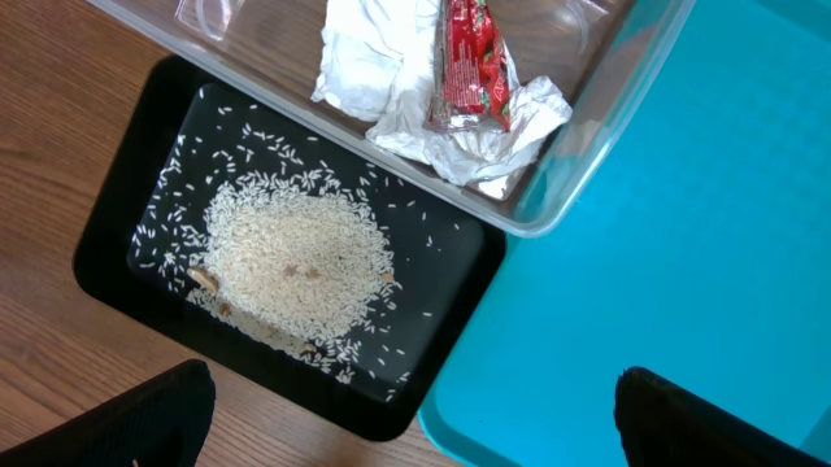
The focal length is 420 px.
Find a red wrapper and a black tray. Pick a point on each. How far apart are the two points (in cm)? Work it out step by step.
Red wrapper: at (469, 105), depth ≈ 26.3 cm
Black tray: at (122, 284), depth ≈ 32.8 cm
Difference across the image ≈ 28.9 cm
Depth difference = 32.8 − 26.3 = 6.5 cm
Straight-line distance = √(difference across the image² + depth difference²) = √(28.9² + 6.5²) = 29.6 cm
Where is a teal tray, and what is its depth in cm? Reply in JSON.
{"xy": [673, 283], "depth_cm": 31.9}
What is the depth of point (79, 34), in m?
0.320
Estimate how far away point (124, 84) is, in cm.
32.3
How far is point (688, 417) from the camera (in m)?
0.071
